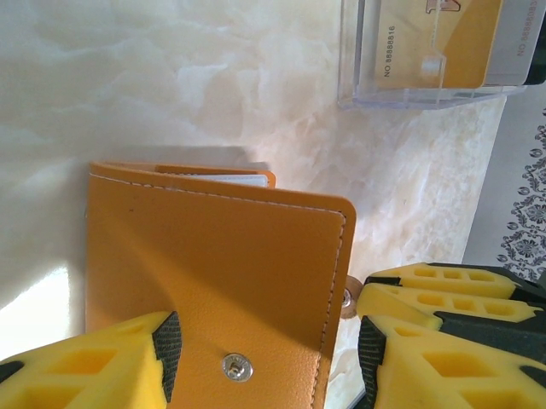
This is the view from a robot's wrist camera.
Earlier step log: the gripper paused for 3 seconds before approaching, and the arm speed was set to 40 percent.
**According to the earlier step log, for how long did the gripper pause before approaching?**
3 seconds.

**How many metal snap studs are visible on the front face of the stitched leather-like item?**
There is one metal snap stud on its front face.

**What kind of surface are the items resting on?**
A pale, marble-patterned surface.

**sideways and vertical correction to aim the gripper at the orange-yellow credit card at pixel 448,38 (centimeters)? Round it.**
9 centimetres to the right, 7 centimetres up

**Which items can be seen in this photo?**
The photo shows an orange-brown stitched wallet-like item, a clear plastic holder containing cards, and yellow and black gripper fingers.

